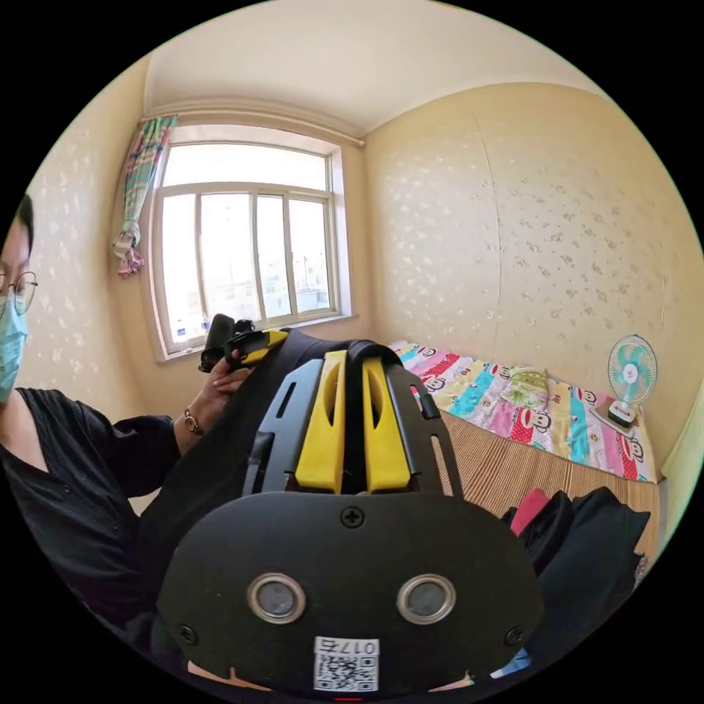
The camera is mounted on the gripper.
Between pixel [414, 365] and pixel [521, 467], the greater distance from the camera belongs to pixel [414, 365].
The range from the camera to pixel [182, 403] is 1.25 m.
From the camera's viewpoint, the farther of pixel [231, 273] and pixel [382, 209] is pixel [382, 209].
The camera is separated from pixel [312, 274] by 1.85 m.
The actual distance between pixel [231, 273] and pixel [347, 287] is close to 1.06 m.
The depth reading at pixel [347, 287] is 1.91 m.
